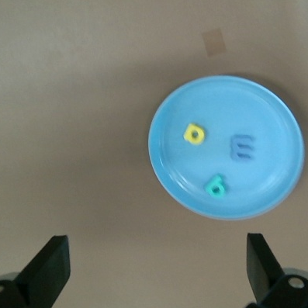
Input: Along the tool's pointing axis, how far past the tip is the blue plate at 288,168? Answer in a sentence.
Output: Looking down the gripper's axis, the fingertips are behind the blue plate at 288,168 by 22.1 cm.
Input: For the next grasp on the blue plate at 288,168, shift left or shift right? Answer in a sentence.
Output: Aligning the TCP with the blue plate at 288,168 requires a shift to the right.
